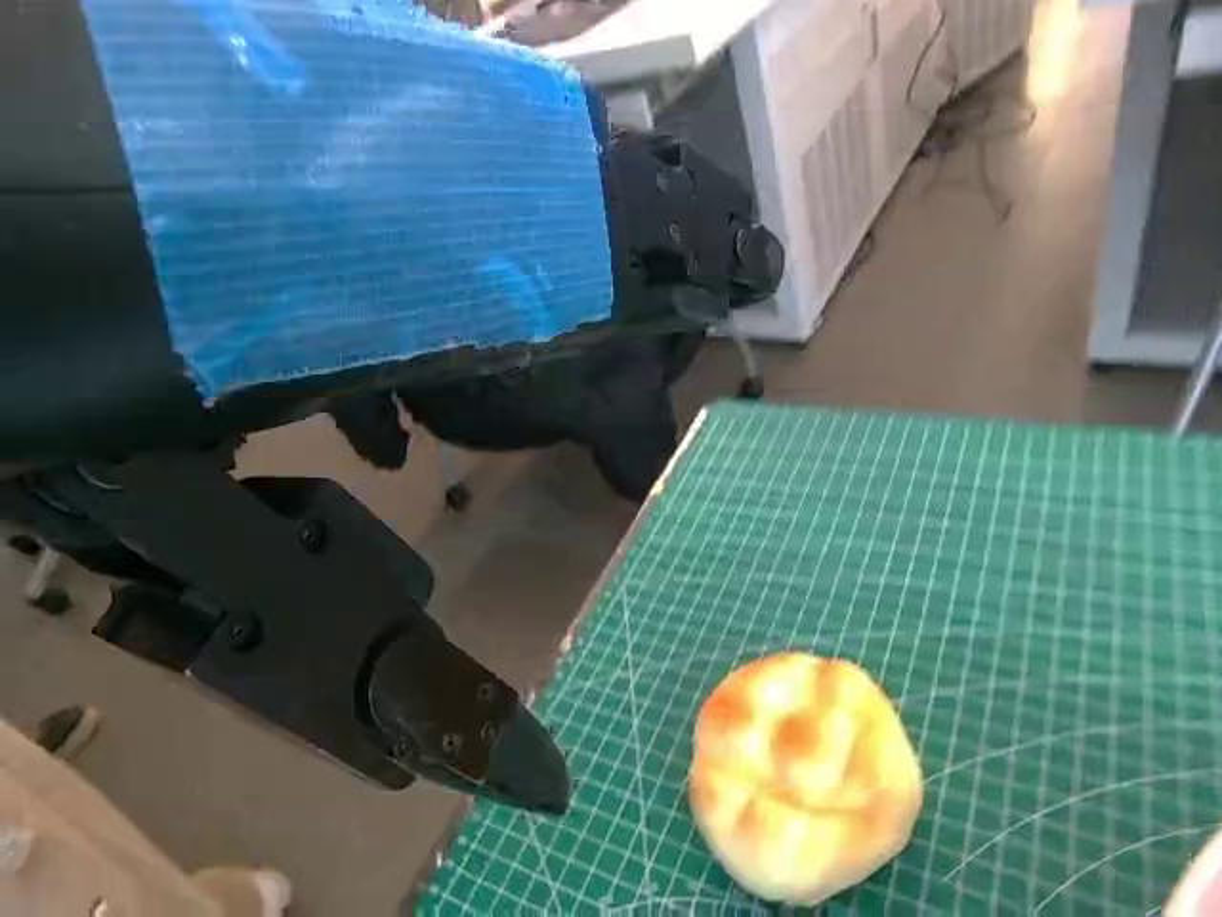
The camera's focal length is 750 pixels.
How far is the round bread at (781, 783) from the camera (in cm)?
24.7
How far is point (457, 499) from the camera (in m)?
1.650
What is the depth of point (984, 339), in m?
1.584
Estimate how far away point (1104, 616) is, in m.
0.292
